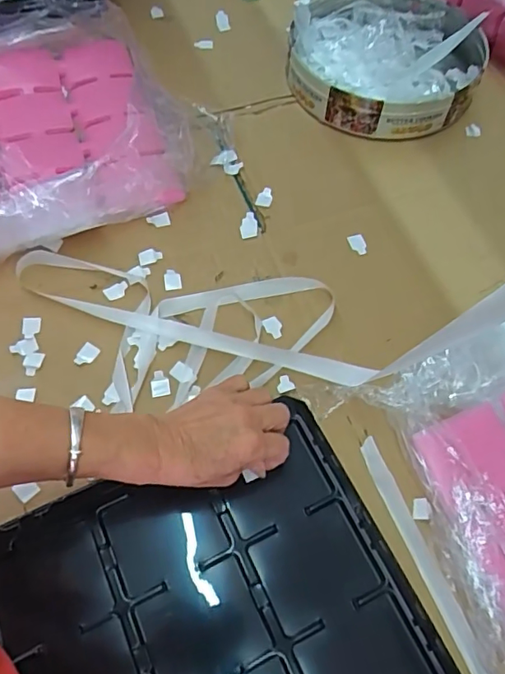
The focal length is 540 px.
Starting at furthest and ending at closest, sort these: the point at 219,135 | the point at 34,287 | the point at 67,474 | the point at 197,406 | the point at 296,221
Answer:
the point at 219,135, the point at 296,221, the point at 34,287, the point at 197,406, the point at 67,474

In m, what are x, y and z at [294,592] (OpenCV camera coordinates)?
(0.036, 0.216, 0.464)

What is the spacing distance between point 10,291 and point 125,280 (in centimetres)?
12.6

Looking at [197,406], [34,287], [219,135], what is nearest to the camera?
[197,406]

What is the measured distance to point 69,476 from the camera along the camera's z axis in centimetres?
39.1

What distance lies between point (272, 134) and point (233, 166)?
8.6 cm

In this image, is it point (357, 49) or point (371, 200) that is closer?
point (371, 200)

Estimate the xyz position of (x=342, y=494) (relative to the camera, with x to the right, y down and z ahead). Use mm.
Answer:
(82, 142, 496)

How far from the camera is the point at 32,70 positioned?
723 millimetres

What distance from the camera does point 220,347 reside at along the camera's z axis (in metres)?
0.542

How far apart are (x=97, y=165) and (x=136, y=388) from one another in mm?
234

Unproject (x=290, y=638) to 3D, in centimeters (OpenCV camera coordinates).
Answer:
(3.1, 24.5, 44.8)

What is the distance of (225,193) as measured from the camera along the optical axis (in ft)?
2.149

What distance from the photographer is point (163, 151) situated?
64.2 centimetres

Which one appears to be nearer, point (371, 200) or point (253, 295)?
point (253, 295)

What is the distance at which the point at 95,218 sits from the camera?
0.596m

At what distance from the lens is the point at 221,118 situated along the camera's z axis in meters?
0.726

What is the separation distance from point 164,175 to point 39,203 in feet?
0.472

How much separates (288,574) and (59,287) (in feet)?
1.231

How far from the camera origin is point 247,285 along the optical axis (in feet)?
1.956

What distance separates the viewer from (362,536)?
1.578ft

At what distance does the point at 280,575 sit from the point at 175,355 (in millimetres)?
230
